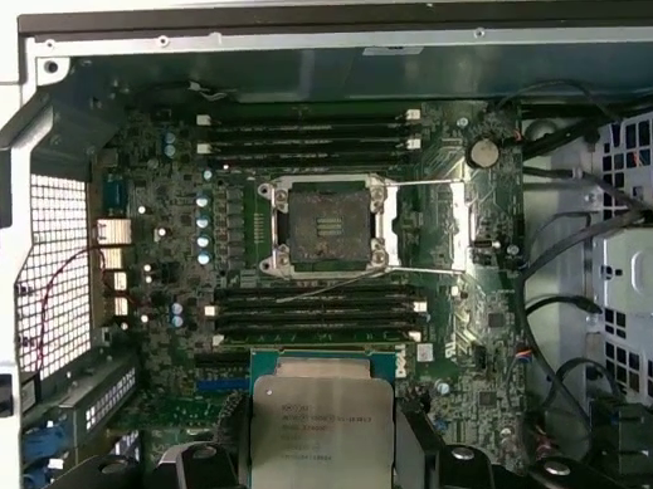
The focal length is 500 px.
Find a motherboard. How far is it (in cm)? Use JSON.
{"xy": [337, 226], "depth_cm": 36.5}
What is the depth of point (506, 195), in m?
0.37
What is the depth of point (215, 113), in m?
0.36
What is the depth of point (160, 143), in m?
0.37
